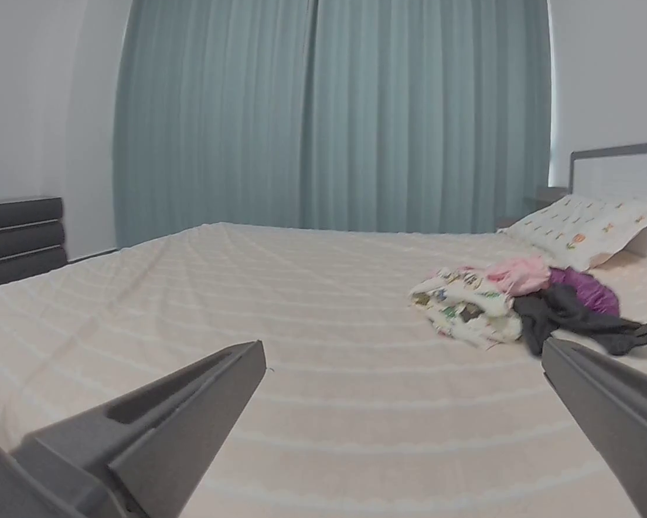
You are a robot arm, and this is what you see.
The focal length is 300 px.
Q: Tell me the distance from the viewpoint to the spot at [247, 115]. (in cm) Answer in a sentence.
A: Looking through the camera, the spot at [247, 115] is about 194.8 cm away.
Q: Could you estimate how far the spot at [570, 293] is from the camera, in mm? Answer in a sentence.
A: The spot at [570, 293] appears at a camera distance of 508 mm.
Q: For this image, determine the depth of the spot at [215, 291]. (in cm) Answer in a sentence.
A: Relative to the camera, the spot at [215, 291] sits at a depth of 80.3 cm.
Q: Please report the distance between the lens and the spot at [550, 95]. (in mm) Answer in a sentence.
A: Measured from the camera, the spot at [550, 95] is 1392 mm away.
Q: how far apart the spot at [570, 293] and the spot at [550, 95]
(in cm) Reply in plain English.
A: Straight-line distance, the spot at [570, 293] to the spot at [550, 95]: 168.3 cm.
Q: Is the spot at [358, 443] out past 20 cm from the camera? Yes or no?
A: Yes
